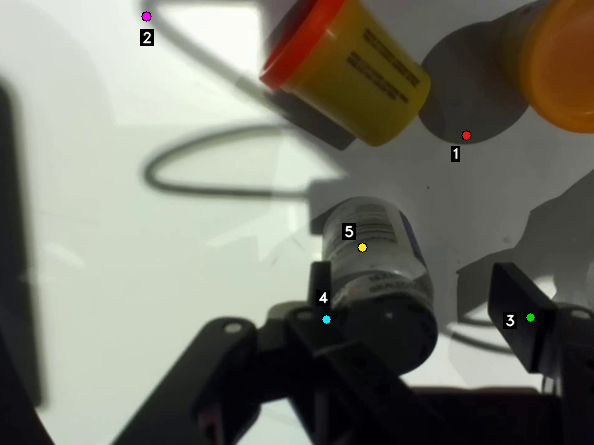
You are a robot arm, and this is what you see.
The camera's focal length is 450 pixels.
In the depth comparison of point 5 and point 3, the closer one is point 3.
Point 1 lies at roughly 21 centimetres from the camera.
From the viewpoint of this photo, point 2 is 20 centimetres away.
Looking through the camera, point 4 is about 12 centimetres away.
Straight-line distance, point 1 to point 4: 14 centimetres.
